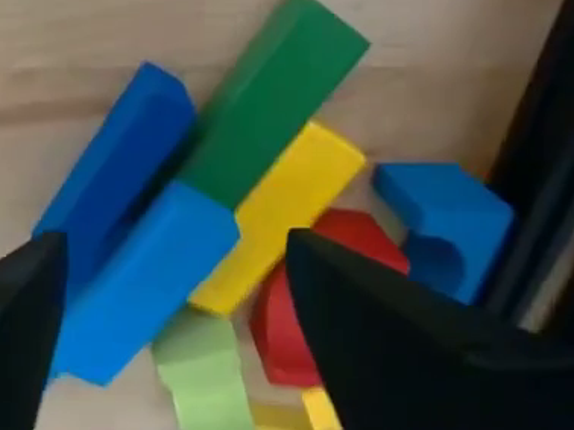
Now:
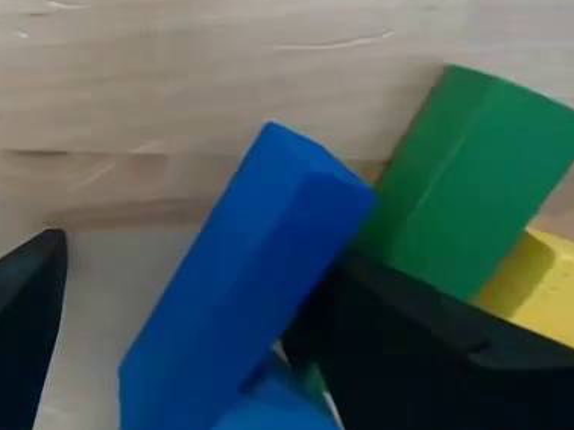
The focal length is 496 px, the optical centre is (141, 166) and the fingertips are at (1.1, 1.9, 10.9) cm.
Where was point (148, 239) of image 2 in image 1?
[34, 132]
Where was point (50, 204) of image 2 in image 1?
out of view
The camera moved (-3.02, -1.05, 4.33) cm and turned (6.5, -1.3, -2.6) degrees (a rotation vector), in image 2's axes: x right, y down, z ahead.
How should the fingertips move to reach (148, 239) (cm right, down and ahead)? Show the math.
Match in image 1: (34, 132)
Lens distortion: small
Corrected for the turn = (34, 132) rotated by (-6.5, 1.3, 2.6) degrees = (46, 184)
Parallax in x = 46 - 148 = -102 px
Pixels from centre = 46 - 141 = -95 px
Depth = (focal length * move right - pixels from centre * move ahead) / parallax = (496 * (-3.02) - (-95) * 4.33) / (-102) = (-1497.92 - (-411.35)) / (-102) = -1086.57 / (-102) = 10.7 cm
Right of the camera = (x - centre x) * depth / focal length = (148 - 141) * 10.7 / 496 = 0.2 cm
Down from the camera = (y - centre y) * depth / focal length = (239 - 166) * 10.7 / 496 = 1.6 cm
From the fingertips = (right, down, depth) - fingertips = (0.2, 1.6, 10.7) - (1.1, 1.9, 10.9) = (-0.9, -0.3, -0.2) cm
Between the fingers? yes
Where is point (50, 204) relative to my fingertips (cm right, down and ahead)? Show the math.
Match in image 1: out of view, so can't triangulate
Depth ≈ 10.4 cm
Right of the camera = (x - centre x) * depth / focal length = (50 - 141) * 10.4 / 496 = -1.9 cm
Down from the camera = (y - centre y) * depth / focal length = (204 - 166) * 10.4 / 496 = 0.8 cm
From the fingertips = (right, down, depth) - fingertips = (-1.9, 0.8, 10.4) - (1.1, 1.9, 10.9) = (-3.0, -1.1, -0.5) cm
Between the fingers? maybe
